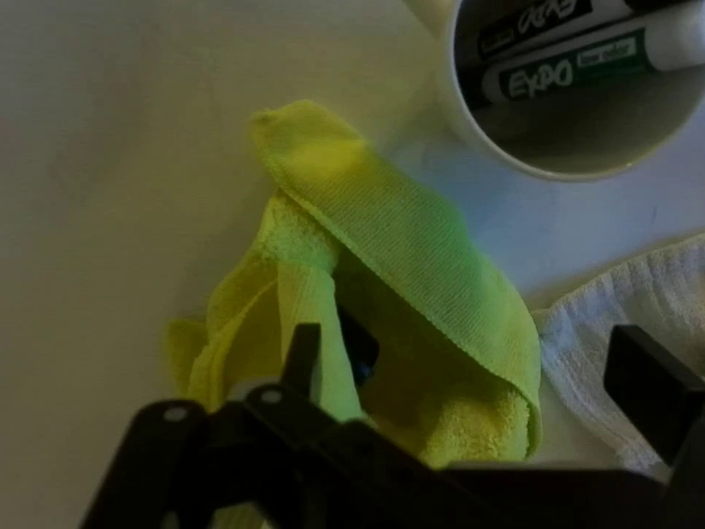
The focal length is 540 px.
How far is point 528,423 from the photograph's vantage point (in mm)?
250

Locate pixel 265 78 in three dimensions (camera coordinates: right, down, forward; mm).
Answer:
(-42, -90, 263)

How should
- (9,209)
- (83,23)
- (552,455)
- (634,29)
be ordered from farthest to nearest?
(552,455) > (9,209) > (83,23) > (634,29)

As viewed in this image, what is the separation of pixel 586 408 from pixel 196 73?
267 millimetres

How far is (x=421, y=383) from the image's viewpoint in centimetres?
27.9

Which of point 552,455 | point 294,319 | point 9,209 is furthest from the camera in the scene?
point 552,455

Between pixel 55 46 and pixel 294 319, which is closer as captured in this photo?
pixel 294 319

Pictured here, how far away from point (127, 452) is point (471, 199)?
213mm

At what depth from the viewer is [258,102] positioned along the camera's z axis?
0.872 ft

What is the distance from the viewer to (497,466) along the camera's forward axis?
0.316 ft

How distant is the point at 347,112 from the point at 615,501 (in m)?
0.22

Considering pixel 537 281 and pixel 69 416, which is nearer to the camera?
pixel 537 281

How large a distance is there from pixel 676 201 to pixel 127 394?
0.31 m

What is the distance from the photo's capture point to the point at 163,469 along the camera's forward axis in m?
0.09

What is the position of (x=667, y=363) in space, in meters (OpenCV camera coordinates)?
(0.077, 0.024, 0.130)

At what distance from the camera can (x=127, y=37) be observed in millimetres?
262

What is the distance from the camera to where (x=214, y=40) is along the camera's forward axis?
0.854 feet

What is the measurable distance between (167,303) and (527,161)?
196mm

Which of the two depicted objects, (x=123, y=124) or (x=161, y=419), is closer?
(x=161, y=419)

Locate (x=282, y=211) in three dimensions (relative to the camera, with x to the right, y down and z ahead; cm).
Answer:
(-2.9, -2.2, 22.5)

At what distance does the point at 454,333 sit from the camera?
232mm

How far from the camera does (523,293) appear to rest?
28.3 centimetres

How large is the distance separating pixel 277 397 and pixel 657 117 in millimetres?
146
